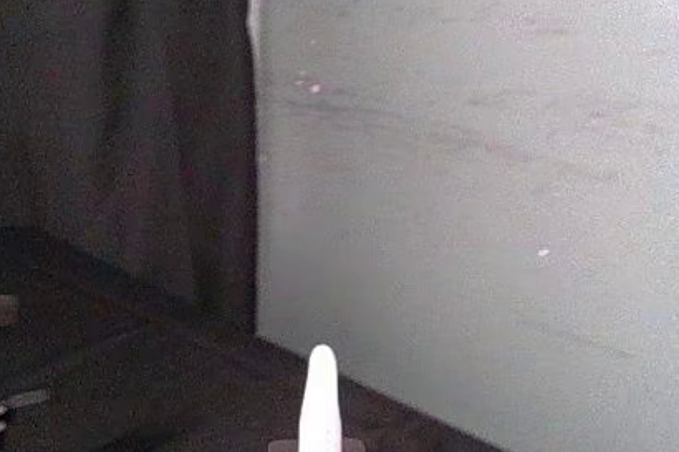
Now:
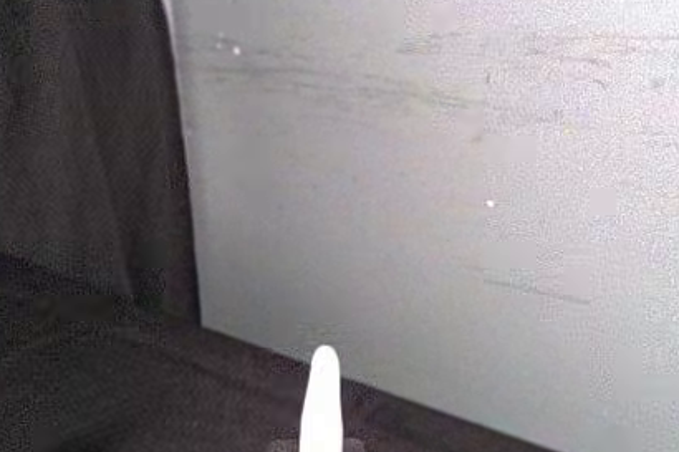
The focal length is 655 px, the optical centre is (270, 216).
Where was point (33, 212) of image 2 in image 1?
[116, 220]
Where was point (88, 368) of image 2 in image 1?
[162, 364]
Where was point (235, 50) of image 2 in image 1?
[314, 88]
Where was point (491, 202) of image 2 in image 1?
[545, 251]
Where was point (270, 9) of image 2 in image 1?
[350, 53]
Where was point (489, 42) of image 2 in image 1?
[553, 101]
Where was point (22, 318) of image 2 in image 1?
[105, 314]
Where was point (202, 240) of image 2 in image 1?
[266, 260]
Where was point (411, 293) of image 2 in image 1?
[460, 330]
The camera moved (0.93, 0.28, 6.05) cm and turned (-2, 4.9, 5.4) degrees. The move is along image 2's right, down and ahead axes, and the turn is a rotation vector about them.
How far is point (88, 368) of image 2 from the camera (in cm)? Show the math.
Match in image 1: (162, 364)
Lens distortion: small
With the camera's turn undone = (162, 364) rotated by (2, -4.9, -5.4) degrees = (118, 355)
Shift in x = 118 − 88 = 30 px
Pixels from centre = 118 − 270 = -152 px
Depth = (focal length × move right − pixels from centre × move ahead) ÷ shift = (655 × 0.93 − (-152) × 6.05) ÷ 30 = (609.15 − (-919.6)) ÷ 30 = 1528.75 ÷ 30 = 51.0 cm
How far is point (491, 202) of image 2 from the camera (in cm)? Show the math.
Match in image 1: (545, 251)
Lens distortion: small
With the camera's turn undone = (545, 251) rotated by (2, -4.9, -5.4) degrees = (482, 205)
Shift in x = 482 − 491 = -9 px, too small to triangulate
Depth by eye ≈ 69.3 cm
